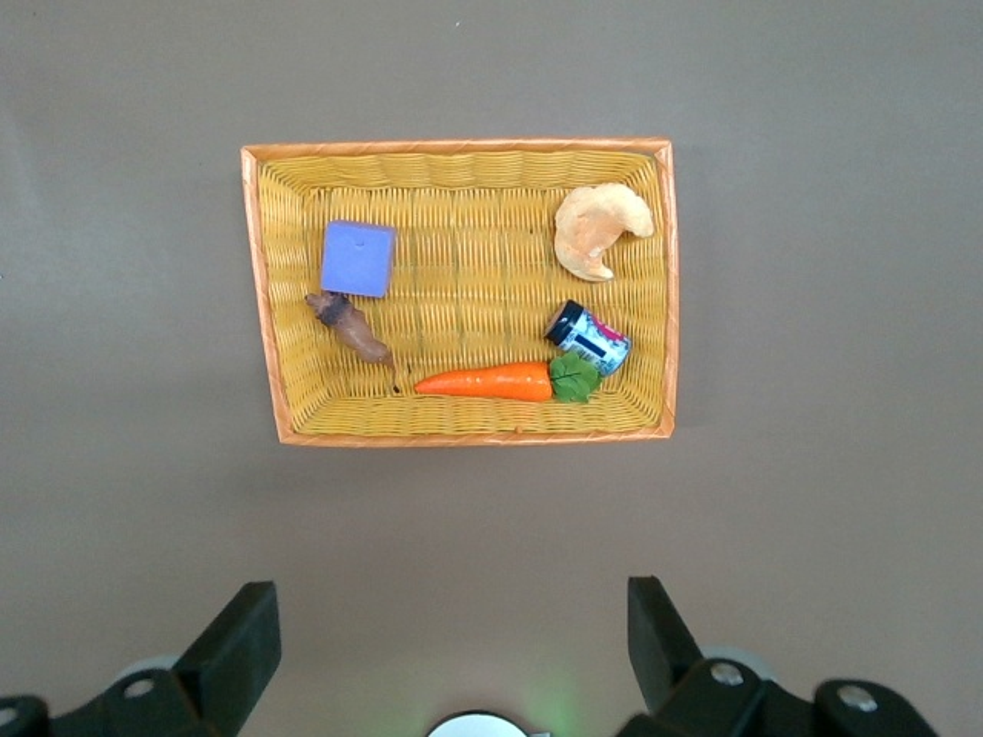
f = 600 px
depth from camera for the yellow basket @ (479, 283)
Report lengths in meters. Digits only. 0.577
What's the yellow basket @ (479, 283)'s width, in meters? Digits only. 0.374
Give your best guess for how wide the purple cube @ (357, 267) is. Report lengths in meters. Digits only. 0.061
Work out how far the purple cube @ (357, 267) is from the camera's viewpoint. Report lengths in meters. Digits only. 0.546
